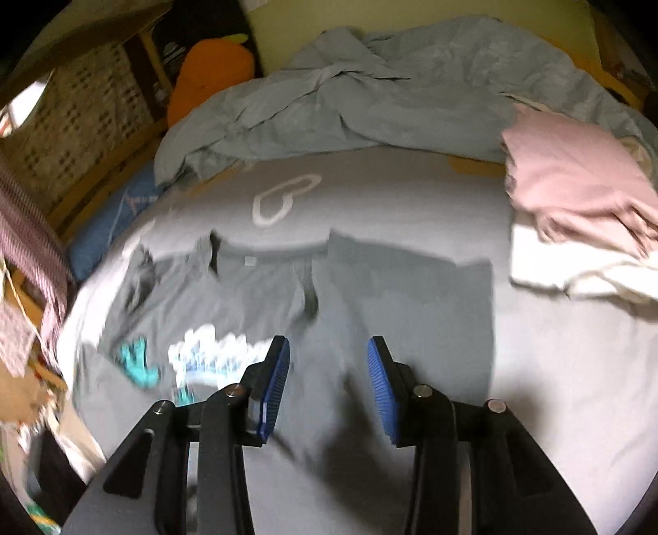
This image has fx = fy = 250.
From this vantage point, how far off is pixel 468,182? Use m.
About 0.288 m
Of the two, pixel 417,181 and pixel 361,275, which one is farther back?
Pixel 417,181
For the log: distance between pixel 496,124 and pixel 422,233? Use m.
About 0.252 m
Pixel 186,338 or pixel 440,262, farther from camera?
Pixel 186,338
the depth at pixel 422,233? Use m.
About 0.252 m
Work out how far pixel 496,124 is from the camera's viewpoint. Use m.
About 0.275 m
